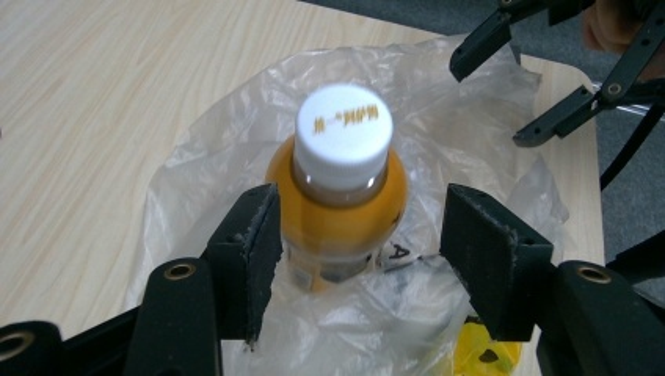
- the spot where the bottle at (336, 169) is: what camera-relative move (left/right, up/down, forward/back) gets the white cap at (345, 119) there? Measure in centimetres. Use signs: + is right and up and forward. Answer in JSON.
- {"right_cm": -0.3, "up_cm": -1.5, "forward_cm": -0.2}
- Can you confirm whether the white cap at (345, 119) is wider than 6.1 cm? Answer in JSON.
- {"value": false}
